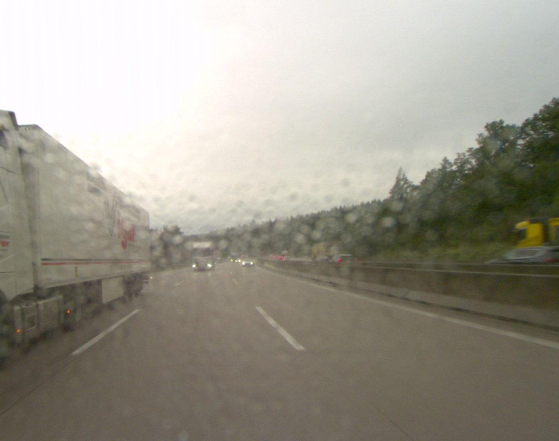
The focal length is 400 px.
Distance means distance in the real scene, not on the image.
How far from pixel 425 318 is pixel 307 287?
36.9 feet

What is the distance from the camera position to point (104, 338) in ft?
26.3

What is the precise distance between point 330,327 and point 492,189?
242 ft

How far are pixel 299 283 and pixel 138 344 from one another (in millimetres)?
18741

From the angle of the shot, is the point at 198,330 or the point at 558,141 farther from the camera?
the point at 558,141

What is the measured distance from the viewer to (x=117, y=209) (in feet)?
41.6

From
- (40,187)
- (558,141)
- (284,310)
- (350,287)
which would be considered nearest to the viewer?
(40,187)

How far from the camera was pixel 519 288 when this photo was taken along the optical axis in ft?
32.0

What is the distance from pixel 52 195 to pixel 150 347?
3.49 metres

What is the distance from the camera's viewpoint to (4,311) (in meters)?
5.20

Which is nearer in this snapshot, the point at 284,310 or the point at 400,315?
the point at 400,315

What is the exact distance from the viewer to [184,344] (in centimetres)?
752

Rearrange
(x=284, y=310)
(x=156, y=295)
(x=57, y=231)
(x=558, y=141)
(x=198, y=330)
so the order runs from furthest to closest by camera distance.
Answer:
(x=558, y=141) → (x=156, y=295) → (x=284, y=310) → (x=198, y=330) → (x=57, y=231)

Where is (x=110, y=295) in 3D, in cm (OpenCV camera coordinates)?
(-518, 228, 1146)

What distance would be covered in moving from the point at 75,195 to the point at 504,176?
7642 cm

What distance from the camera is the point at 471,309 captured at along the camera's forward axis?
1115cm

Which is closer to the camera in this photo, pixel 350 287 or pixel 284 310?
pixel 284 310

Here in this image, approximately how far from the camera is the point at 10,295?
17.7 ft

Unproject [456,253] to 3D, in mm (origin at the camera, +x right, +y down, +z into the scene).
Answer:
(20283, 4275, 53513)

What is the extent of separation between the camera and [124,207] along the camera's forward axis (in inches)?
540

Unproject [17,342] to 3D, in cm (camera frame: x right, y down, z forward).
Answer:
(-405, 186, 543)

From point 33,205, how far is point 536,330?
9.95 meters

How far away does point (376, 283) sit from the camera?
1722 centimetres
